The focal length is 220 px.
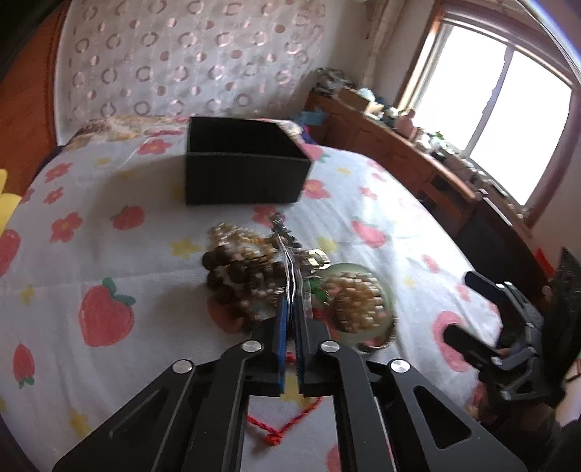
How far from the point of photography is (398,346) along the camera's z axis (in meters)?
0.161

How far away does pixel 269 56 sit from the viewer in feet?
4.690

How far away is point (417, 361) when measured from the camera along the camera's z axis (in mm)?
155

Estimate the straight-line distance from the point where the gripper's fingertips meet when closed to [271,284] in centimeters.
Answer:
2.9

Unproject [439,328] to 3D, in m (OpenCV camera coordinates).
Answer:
(0.158, 0.086, 0.187)

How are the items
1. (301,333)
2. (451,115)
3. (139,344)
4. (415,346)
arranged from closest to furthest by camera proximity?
(301,333)
(139,344)
(415,346)
(451,115)

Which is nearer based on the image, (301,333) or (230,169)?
(301,333)

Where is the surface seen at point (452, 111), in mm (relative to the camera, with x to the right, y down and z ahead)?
(1340, -1120, 1212)

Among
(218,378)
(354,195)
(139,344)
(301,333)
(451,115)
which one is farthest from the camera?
(451,115)

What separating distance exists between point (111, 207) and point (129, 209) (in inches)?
0.92

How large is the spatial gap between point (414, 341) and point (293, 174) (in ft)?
0.665

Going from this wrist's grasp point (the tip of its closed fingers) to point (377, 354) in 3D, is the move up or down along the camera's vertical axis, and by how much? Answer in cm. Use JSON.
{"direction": "down", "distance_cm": 5.0}

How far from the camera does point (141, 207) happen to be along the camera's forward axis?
183 millimetres

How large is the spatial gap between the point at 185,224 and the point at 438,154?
5.554 feet

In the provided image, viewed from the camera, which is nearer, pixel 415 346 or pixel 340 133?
pixel 415 346

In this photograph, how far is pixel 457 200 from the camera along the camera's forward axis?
3.450 ft

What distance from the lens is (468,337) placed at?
0.105 m

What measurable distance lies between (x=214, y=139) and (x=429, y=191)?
1308 millimetres

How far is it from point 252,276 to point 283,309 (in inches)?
1.79

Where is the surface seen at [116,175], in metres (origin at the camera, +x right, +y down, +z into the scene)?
(-0.214, -0.089, 0.204)

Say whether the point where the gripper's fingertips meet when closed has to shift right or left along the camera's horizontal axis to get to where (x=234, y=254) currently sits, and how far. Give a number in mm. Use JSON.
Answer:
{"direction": "left", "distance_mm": 37}

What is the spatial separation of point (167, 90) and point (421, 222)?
6.693 feet

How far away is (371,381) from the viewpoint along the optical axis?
0.064 meters

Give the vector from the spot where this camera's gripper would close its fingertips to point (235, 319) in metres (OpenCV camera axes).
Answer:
(-0.037, 0.014, 0.012)

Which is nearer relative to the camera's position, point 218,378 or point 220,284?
point 218,378

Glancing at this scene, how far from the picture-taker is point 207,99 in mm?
1563

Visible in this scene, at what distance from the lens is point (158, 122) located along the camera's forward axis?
0.946 meters
